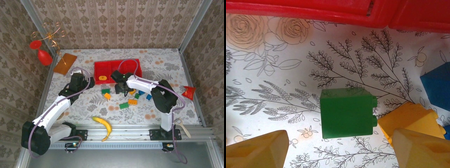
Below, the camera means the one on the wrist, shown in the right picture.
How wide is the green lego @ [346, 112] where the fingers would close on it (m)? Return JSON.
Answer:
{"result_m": 0.038}
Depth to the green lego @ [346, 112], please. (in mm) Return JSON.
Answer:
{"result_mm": 99}
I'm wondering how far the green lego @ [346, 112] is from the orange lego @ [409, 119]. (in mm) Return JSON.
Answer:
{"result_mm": 54}
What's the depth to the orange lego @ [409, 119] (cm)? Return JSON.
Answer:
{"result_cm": 11.0}
